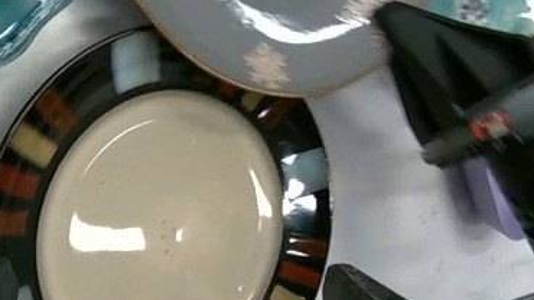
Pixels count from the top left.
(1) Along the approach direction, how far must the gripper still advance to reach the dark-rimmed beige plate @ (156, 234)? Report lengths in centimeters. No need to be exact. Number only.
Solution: 11
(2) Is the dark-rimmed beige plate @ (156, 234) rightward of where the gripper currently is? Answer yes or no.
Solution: no
